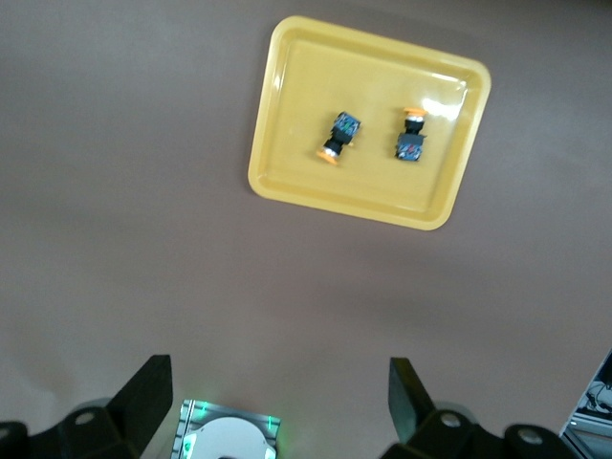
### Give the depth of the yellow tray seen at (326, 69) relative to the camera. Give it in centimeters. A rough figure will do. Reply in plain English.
From where the picture was taken, the yellow tray seen at (326, 69) is about 56 cm away.

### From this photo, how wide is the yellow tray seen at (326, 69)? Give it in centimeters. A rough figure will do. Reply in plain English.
From the image, the width of the yellow tray seen at (326, 69) is estimated at 34 cm.

